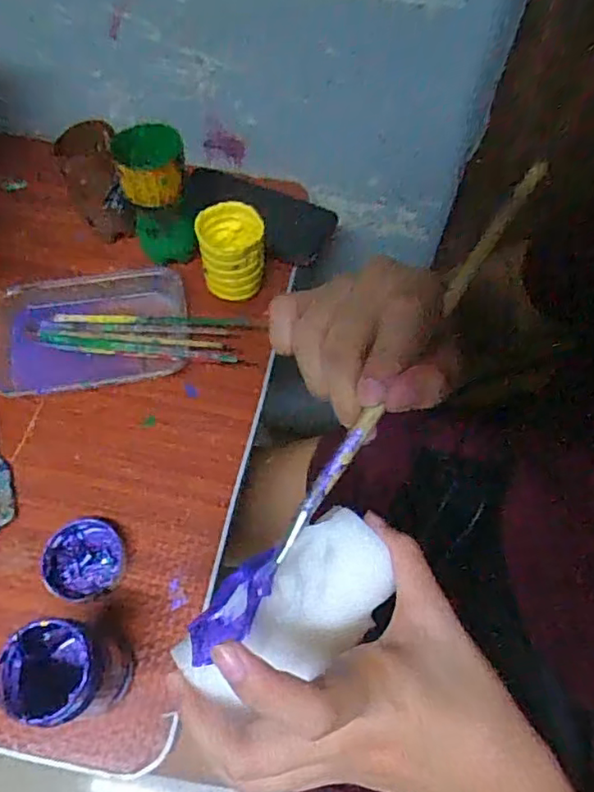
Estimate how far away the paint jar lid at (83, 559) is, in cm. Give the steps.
Opposite edges: (40, 559), (126, 559)
Real size across the line of sight: about 6.5 cm
Apparent size = 126 - 40 = 86 px
Focal length: about 590 px
Depth = focal length * real size / apparent size = 590 * 6.5 / 86 = 44.6 cm
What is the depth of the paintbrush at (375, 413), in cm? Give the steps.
Opposite edges: (541, 162), (275, 561)
Real size across the line of sight: about 19.7 cm
Apparent size = sqrt((541 - 275)^2 + (561 - 162)^2) = 480 px
Depth = focal length * real size / apparent size = 590 * 19.7 / 480 = 24.2 cm
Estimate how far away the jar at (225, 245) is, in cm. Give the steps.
Opposite edges: (230, 201), (230, 302)
Real size across the line of sight: about 9.0 cm
Apparent size = 302 - 201 = 101 px
Depth = focal length * real size / apparent size = 590 * 9.0 / 101 = 52.6 cm
